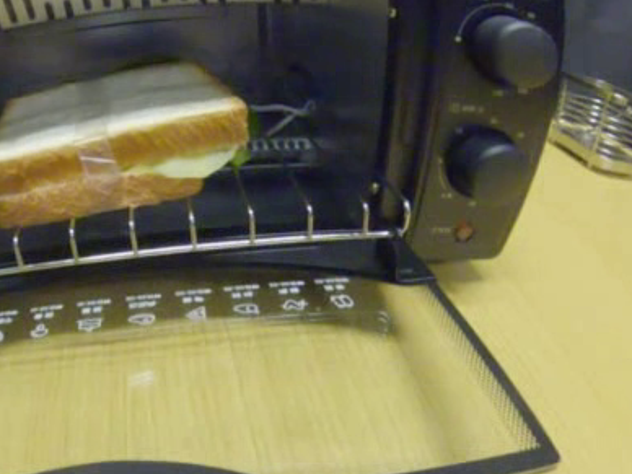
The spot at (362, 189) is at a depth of 10.2 inches.
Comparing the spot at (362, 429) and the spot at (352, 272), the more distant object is the spot at (352, 272).
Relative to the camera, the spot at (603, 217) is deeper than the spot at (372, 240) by 6.1 inches.
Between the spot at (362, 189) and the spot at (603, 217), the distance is 10.6 inches.
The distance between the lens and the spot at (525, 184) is 9.2 inches.
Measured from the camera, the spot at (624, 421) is 8.4 inches away.
